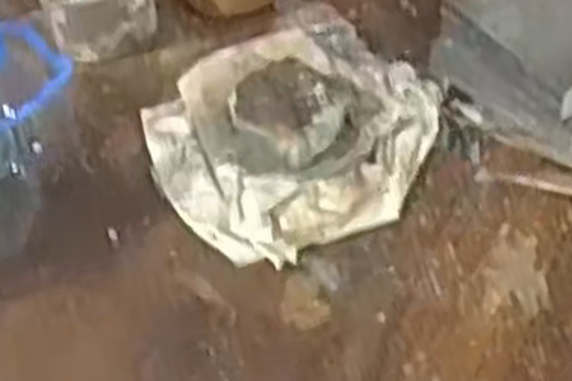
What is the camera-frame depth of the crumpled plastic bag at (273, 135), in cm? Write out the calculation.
Opposite edges: (177, 215), (435, 82)
Actual size parallel to the image plane ≈ 15.8 cm
Size in pixels = √((435 − 177)² + (215 − 82)²) = 290 px
Focal length ≈ 1070 px
Depth = focal length × actual size / size in pixels = 1070 × 15.8 / 290 = 58.3 cm
